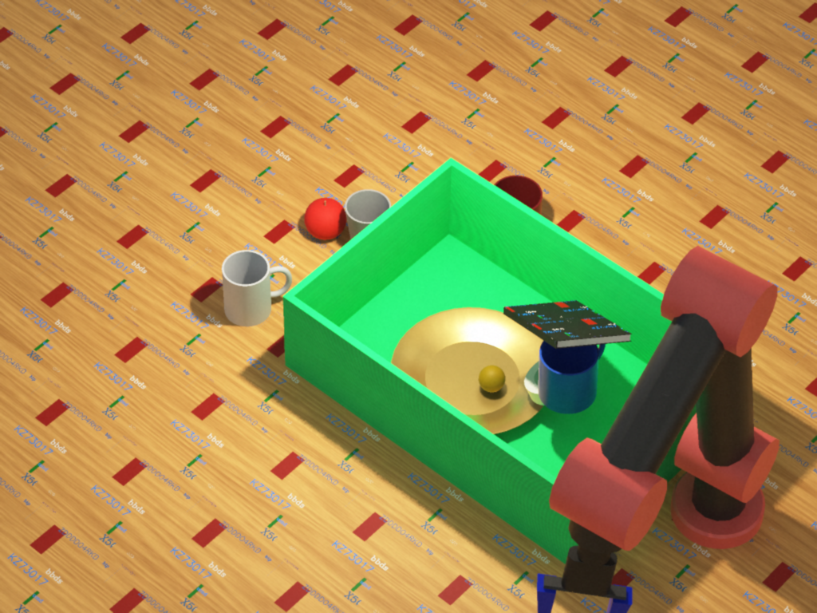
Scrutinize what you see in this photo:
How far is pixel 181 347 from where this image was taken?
423.1 cm

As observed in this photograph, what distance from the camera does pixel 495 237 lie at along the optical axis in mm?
4304

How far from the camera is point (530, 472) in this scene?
12.720 ft

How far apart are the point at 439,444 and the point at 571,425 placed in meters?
0.24

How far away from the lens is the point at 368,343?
166.84 inches

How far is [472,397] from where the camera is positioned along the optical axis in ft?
13.66

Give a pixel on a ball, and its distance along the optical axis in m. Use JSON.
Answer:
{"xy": [491, 378], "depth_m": 4.140}

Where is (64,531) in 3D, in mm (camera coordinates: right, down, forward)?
(-523, 341, 3994)

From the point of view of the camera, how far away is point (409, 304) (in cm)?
429.3

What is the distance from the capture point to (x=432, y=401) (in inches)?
155.69

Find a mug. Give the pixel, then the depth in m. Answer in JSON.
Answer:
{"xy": [568, 377], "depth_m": 3.968}

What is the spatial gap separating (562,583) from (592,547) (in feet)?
0.37

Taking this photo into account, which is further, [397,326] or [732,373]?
[397,326]

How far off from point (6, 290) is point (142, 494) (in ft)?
1.58

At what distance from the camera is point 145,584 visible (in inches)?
154.85

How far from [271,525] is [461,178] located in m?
0.67

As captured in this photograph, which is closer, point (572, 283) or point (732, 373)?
point (732, 373)

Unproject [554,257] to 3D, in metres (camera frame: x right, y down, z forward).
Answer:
(0.234, -0.079, 4.220)
